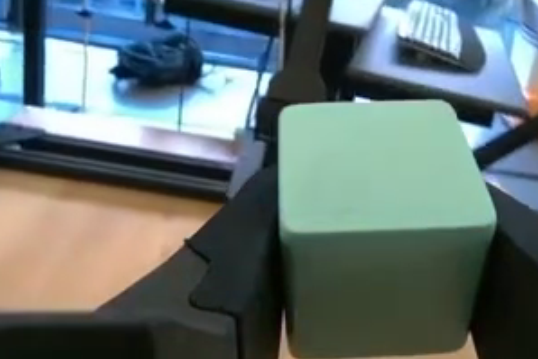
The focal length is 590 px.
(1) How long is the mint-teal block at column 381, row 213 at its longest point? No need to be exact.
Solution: 4 centimeters
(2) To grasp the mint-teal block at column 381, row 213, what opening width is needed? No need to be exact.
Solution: 3 centimeters
